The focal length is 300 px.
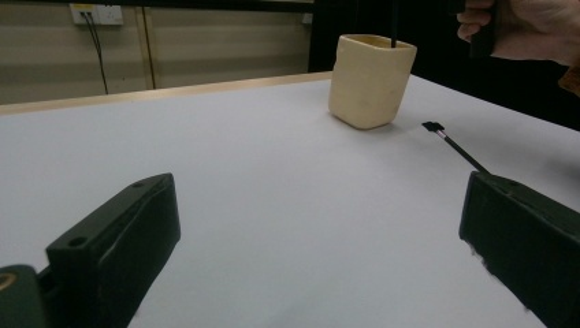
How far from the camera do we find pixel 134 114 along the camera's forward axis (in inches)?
14.95

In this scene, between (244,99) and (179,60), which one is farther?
(179,60)

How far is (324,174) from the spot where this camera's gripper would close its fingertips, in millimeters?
199

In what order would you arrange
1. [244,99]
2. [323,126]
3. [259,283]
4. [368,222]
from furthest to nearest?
[244,99], [323,126], [368,222], [259,283]

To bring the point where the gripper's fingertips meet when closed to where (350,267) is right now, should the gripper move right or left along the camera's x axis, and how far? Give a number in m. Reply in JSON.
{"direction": "right", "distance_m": 0.034}

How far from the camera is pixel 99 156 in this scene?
295mm

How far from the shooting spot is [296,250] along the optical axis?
221 millimetres

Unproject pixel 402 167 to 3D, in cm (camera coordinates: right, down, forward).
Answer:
(12.8, 0.4, 33.9)

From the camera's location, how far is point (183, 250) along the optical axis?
210 millimetres

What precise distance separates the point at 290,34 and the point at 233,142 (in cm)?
162.0

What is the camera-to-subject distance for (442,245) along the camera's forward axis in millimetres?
241

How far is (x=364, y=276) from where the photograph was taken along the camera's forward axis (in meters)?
0.208

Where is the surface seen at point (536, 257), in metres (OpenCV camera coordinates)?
(0.056, 0.021, 0.067)

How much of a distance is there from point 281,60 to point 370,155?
160.3 cm

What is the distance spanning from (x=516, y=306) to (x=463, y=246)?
5.3 centimetres

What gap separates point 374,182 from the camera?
0.308 meters

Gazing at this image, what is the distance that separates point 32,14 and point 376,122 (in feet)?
4.355

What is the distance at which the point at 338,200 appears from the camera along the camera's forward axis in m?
0.277

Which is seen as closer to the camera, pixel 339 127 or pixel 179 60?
pixel 339 127

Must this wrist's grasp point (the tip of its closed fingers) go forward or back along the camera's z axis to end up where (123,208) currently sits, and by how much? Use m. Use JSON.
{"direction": "back", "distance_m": 0.046}

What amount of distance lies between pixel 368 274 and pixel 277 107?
299 mm

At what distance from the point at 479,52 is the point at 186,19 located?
1378mm

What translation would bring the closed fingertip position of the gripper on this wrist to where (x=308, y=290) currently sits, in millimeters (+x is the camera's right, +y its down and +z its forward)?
(2, 75, 81)

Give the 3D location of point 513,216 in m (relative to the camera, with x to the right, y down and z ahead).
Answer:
(0.055, 0.013, 0.073)

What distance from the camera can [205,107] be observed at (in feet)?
1.379

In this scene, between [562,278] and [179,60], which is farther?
[179,60]

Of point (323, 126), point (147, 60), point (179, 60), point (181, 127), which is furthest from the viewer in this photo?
point (179, 60)
